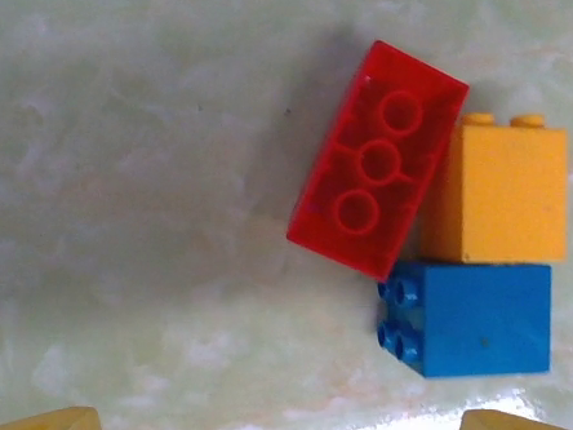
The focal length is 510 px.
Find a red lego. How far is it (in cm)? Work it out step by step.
Position in the image: (386, 141)
Edge pixels: (334, 259), (422, 62)
Span in the image = √((422 − 334)² + (259 − 62)²) = 216 px
True span ≈ 6.3 cm
Depth = focal length × true span / span in the image = 510 × 6.3 / 216 = 14.9 cm
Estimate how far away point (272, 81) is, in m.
0.17
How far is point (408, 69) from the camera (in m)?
0.15
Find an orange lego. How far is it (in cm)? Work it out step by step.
Position in the image: (496, 204)
Edge pixels: (493, 263), (495, 126)
Span in the image = √((495 − 493)² + (263 − 126)²) = 137 px
True span ≈ 3.9 cm
Depth = focal length × true span / span in the image = 510 × 3.9 / 137 = 14.5 cm
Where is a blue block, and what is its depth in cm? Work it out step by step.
Position in the image: (458, 320)
Edge pixels: (385, 319), (549, 319)
Span in the image = 549 − 385 = 164 px
True span ≈ 4.9 cm
Depth = focal length × true span / span in the image = 510 × 4.9 / 164 = 15.2 cm
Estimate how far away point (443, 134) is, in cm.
15.0
